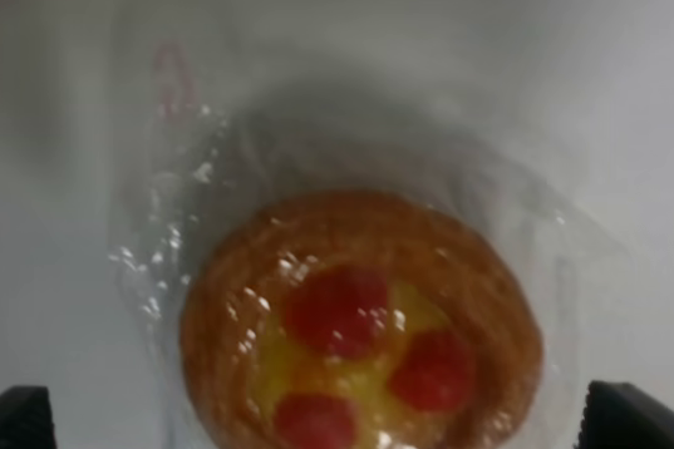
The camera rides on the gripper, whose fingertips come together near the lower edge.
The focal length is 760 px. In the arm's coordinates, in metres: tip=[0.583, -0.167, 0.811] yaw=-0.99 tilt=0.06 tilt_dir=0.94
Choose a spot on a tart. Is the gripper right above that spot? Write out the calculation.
Tart: at (359, 350)
Spot straight below the gripper: (320, 361)
Offset right in the picture: about 0.007 m
Offset up in the picture: about 0.002 m
Picture right, in the arm's axes = (cos(yaw), sin(yaw)) = (cos(-0.99), sin(-0.99)) = (0.549, -0.836)
Picture up, in the arm's axes = (-sin(yaw), cos(yaw)) = (0.836, 0.549)
Move = offset right * picture right + offset up * picture up = 0.007 * (0.549, -0.836) + 0.002 * (0.836, 0.549) = (0.006, -0.005) m
Goal = tip + move = (0.583, -0.167) + (0.006, -0.005) = (0.589, -0.172) m
Length of the move = sqrt(0.006^2 + (-0.005)^2) = 0.008 m
Lined up (within 0.02 m)? 0.008 < 0.02, so yes
